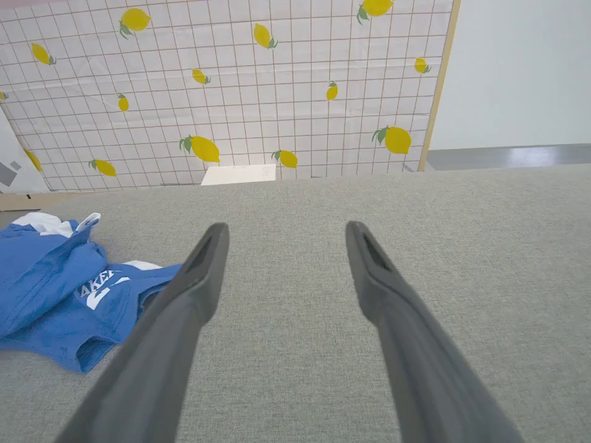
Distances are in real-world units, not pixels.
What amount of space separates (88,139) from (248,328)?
91.9 centimetres

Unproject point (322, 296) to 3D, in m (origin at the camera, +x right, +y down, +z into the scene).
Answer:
(0.022, 0.063, 0.259)

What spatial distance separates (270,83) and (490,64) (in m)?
0.717

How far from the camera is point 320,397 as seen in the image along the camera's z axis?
7.82 inches

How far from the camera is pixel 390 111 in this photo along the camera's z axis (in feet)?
2.797

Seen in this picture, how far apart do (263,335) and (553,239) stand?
30.1cm

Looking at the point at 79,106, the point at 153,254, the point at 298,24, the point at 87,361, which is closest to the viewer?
the point at 87,361

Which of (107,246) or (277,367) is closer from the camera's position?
(277,367)

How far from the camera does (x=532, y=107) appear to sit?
1.047 meters

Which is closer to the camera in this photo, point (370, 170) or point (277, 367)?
point (277, 367)

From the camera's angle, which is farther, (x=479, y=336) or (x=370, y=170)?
(x=370, y=170)

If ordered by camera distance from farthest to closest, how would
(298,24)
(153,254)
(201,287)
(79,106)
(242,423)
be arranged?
(79,106)
(298,24)
(153,254)
(242,423)
(201,287)

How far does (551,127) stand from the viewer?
1.096m

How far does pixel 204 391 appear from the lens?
202mm

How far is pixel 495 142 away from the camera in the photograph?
1.122 metres

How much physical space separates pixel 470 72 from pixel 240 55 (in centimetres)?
73.7

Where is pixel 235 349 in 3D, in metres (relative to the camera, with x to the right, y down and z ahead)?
(-0.045, 0.095, 0.223)

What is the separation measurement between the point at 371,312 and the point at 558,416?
0.649 ft

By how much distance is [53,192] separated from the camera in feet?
3.162

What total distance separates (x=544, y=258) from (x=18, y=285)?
0.456 m

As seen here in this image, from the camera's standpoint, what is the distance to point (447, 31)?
29.05 inches

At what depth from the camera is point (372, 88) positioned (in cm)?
81.1

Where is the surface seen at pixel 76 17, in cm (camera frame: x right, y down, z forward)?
(-53.3, -49.9, 65.8)
